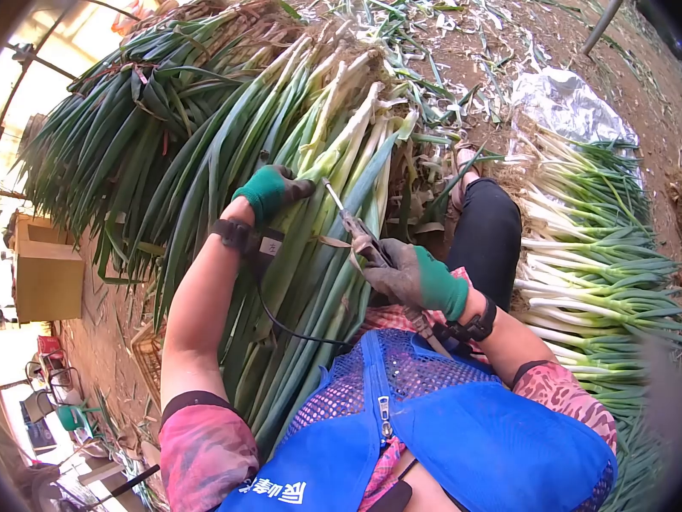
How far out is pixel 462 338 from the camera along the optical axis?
0.330m

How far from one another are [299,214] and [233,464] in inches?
14.20

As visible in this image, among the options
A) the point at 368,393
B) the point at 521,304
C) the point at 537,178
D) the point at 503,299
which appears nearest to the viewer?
the point at 368,393

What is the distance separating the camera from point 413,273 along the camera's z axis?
31.1 cm

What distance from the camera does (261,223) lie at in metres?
0.337

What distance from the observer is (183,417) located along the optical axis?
174mm

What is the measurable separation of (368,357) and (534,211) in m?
0.718

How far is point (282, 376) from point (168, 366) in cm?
16.9

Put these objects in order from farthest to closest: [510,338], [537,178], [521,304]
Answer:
[537,178]
[521,304]
[510,338]

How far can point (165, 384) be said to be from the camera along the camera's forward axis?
218 millimetres

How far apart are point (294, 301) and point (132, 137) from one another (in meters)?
0.528

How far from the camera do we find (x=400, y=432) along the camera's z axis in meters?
0.183

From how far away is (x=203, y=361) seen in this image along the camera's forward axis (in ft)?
0.856

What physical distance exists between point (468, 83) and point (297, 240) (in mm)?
1026

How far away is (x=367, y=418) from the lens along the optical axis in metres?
0.209

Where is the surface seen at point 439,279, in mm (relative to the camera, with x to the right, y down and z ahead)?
(121, 28, 305)

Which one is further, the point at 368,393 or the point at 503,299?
the point at 503,299

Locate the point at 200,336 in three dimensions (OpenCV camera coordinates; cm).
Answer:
(-16.3, 9.2, 26.2)

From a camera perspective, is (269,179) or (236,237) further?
(269,179)

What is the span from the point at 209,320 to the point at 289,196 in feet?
0.656

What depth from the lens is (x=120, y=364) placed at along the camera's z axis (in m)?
1.157

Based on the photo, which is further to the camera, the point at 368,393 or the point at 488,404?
the point at 368,393

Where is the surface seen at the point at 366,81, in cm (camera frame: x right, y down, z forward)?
(6.9, -47.2, 59.3)
